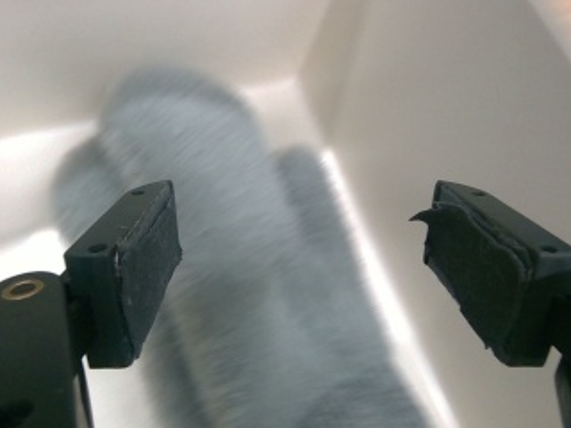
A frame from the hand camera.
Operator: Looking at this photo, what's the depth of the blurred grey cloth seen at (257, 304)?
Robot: ~17.9 centimetres
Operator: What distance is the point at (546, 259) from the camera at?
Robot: ~7.1 centimetres
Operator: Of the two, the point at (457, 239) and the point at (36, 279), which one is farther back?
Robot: the point at (457, 239)
